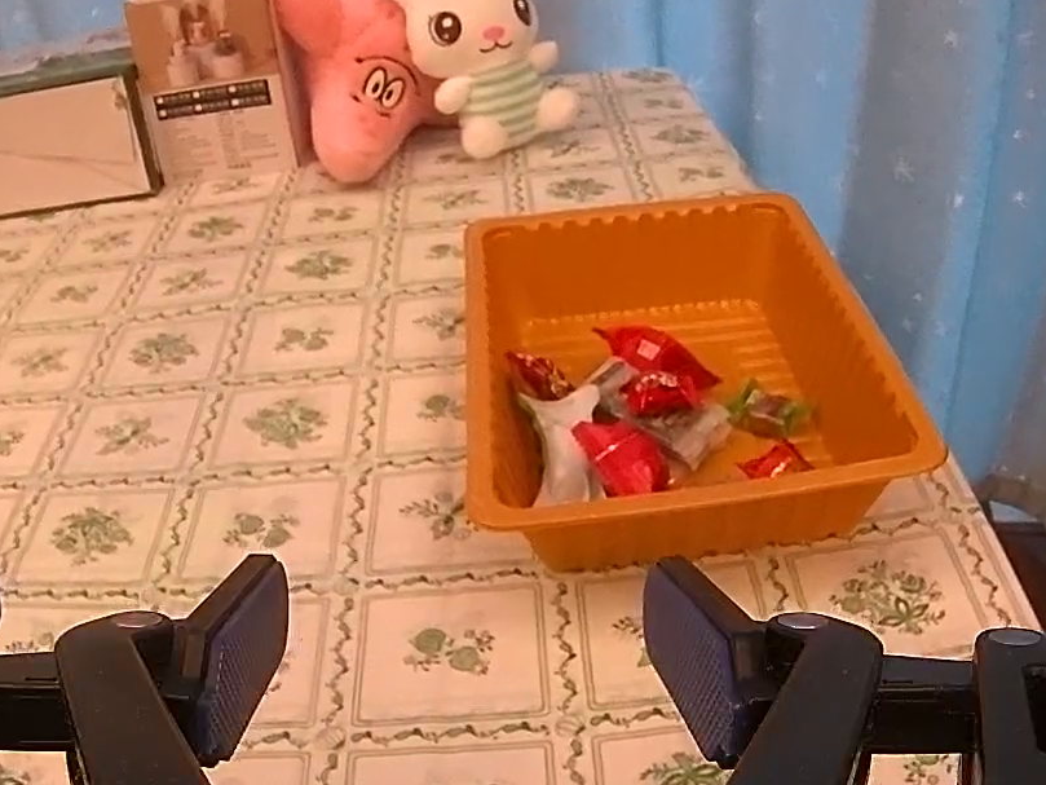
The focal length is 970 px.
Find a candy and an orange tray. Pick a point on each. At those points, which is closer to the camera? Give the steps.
Candy: at (644, 345), depth ≈ 54.5 cm
Orange tray: at (737, 276), depth ≈ 61.6 cm
Comparison: 54.5 < 61.6
Closer: candy
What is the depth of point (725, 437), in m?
0.504
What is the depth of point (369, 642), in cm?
43.1
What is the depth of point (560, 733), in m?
0.380
